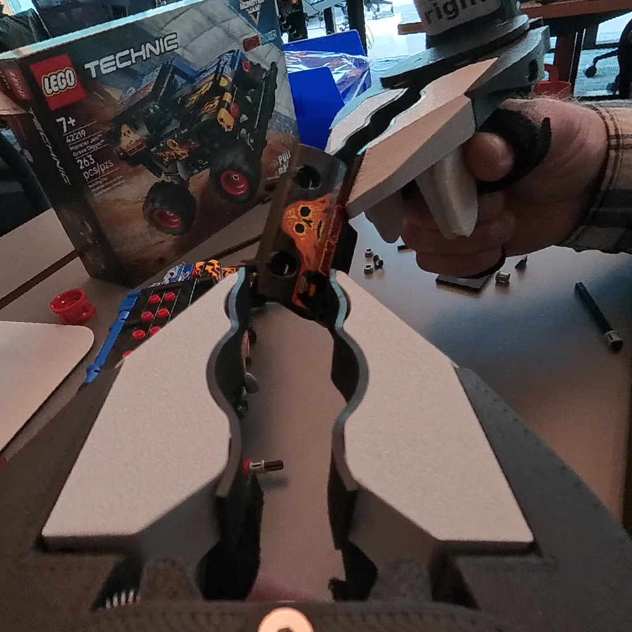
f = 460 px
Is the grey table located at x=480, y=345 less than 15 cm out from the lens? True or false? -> False
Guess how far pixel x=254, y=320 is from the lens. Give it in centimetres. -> Roughly 34.4 cm from the viewpoint.
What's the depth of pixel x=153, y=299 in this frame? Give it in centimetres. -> The camera is 23.1 cm from pixel x=153, y=299.
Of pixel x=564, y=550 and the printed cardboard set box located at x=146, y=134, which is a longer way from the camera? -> The printed cardboard set box located at x=146, y=134 is farther.
